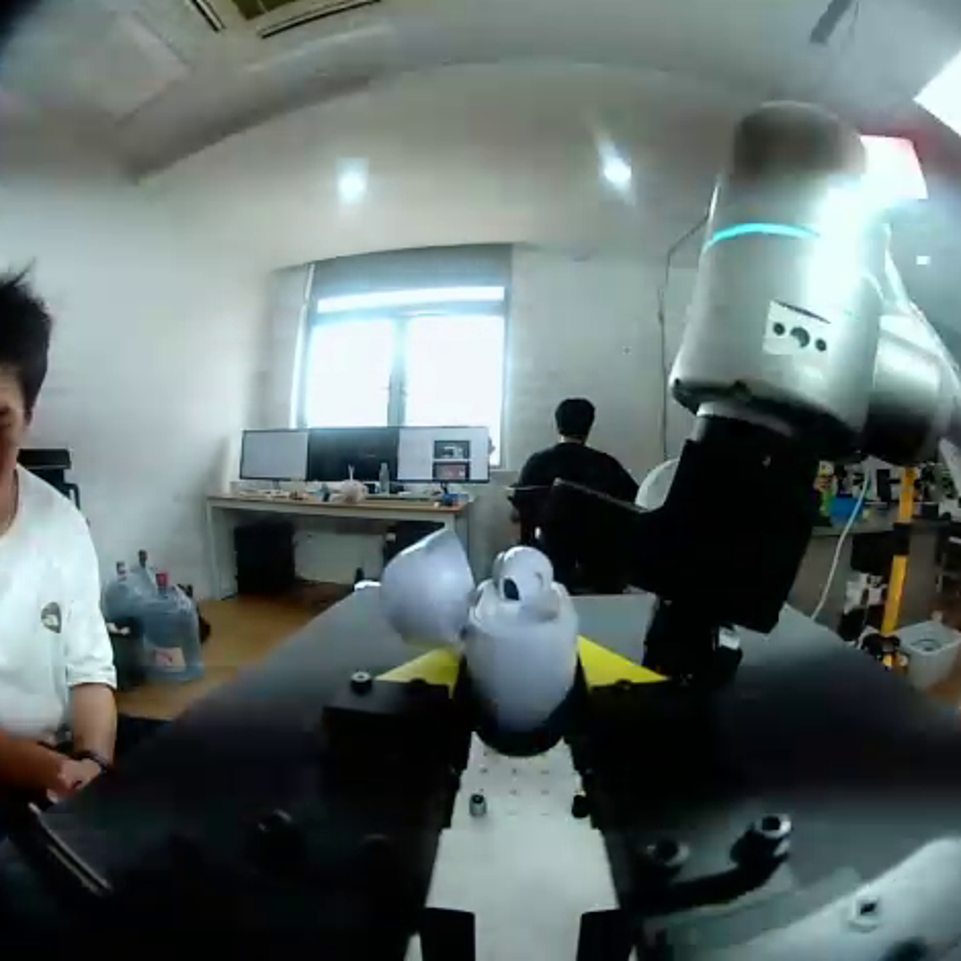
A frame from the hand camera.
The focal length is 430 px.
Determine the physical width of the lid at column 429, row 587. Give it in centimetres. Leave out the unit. 2.4
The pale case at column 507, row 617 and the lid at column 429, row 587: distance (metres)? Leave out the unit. 0.020
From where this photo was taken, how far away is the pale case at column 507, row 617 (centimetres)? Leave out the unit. 9.4
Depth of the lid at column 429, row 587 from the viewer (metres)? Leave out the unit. 0.099
